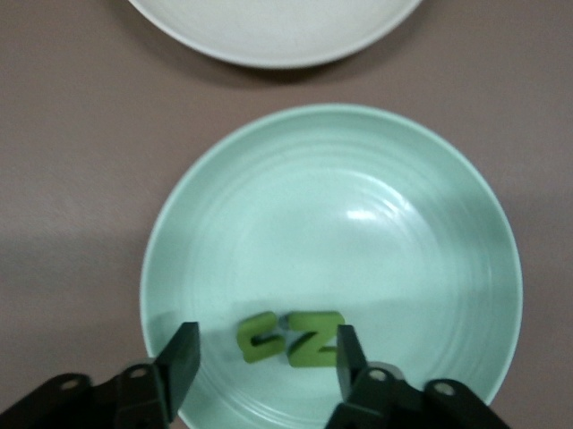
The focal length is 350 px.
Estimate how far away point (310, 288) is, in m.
0.199
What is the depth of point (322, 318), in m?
0.193
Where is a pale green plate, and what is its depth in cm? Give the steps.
Location: (430, 206)
Edges: (140, 293), (514, 237)
Size in pixels = √((514 − 140)² + (293 − 237)²) = 378 px
Actual size ≈ 19.4 cm
Depth = focal length × actual size ÷ size in pixels = 350 × 19.4 ÷ 378 = 18.0 cm
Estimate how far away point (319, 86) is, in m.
0.204
